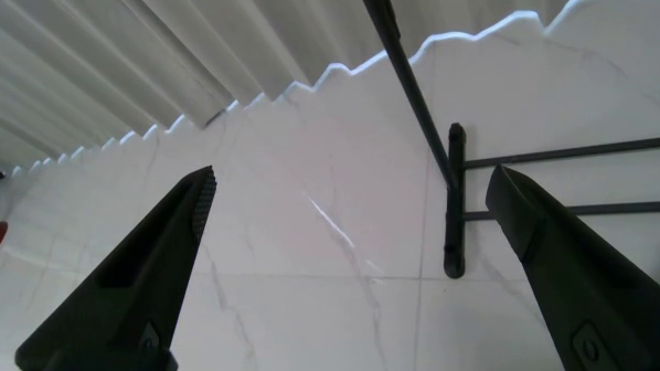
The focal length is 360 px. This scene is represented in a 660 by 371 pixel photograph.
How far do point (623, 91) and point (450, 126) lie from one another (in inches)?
14.72

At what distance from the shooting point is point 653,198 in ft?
2.212

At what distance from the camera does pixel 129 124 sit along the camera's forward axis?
178.5 cm

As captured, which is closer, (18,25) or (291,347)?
(291,347)

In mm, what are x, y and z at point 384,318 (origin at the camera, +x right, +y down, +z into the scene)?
(117, 291, 781)

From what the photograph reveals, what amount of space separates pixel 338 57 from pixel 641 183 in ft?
3.147

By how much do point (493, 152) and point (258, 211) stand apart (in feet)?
2.295

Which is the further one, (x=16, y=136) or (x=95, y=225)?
(x=16, y=136)

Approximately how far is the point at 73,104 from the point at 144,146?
1.328 feet

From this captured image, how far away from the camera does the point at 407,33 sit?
114.4cm

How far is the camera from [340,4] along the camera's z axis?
112.5 cm

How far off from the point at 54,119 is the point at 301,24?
155.6cm

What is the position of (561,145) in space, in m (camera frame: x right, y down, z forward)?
(0.519, -0.090, 0.814)

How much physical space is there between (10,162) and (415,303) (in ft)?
9.791

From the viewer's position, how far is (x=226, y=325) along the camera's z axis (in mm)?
965

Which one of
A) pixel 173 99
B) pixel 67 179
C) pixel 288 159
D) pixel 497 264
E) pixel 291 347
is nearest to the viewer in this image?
pixel 497 264

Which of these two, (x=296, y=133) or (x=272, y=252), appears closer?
(x=272, y=252)

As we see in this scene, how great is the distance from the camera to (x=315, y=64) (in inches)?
52.73

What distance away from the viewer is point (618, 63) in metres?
0.859

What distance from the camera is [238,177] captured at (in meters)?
1.284

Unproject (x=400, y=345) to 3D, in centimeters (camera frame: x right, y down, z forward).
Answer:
(14.3, 32.9, 73.7)

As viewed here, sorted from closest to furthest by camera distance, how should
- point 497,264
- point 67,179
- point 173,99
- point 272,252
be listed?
point 497,264 → point 272,252 → point 173,99 → point 67,179

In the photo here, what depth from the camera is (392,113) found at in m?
1.108
